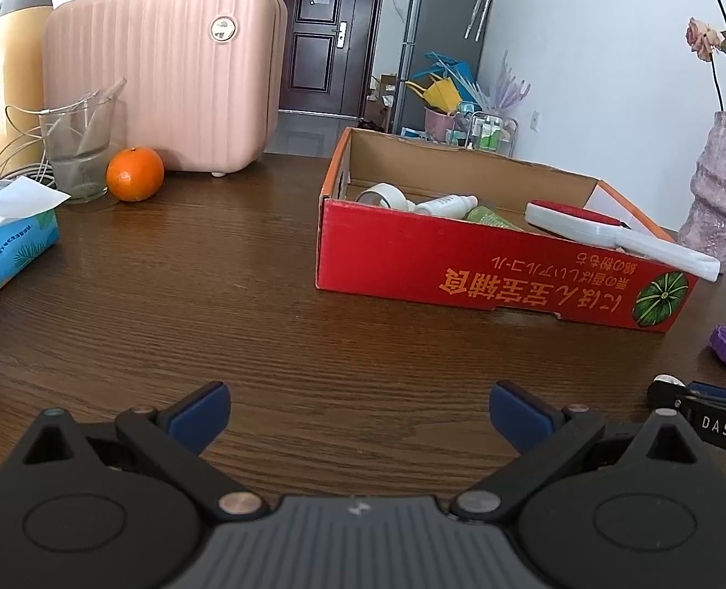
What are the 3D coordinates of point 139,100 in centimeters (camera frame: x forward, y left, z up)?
(36.6, 24.8, 21.4)

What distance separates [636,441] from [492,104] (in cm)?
254.0

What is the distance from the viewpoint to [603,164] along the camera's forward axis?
1.112m

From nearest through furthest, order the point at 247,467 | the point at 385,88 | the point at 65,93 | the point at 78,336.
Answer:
the point at 247,467
the point at 78,336
the point at 65,93
the point at 385,88

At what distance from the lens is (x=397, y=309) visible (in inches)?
11.07

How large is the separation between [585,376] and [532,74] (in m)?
1.931

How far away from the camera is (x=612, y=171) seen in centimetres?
106.0

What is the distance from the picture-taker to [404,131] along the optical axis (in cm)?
273.7

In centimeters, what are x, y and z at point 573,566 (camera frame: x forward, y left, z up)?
(4.2, -2.9, -3.8)

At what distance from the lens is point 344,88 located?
13.670 feet

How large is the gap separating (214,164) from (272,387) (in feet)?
1.020

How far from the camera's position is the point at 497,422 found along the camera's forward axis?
0.124 meters

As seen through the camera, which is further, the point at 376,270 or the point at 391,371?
the point at 376,270

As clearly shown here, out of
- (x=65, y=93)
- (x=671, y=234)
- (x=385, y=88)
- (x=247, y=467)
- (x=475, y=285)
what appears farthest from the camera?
(x=385, y=88)

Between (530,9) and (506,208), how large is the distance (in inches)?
76.01

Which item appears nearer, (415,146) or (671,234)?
(415,146)

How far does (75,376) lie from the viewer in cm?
18.8

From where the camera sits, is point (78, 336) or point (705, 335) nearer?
point (78, 336)

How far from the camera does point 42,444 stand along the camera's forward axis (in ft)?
0.218

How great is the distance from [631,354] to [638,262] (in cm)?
7.3

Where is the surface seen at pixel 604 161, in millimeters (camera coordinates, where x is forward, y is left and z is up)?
(1107, -786, 429)

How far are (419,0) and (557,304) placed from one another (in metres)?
2.845

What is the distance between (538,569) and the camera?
0.144 ft
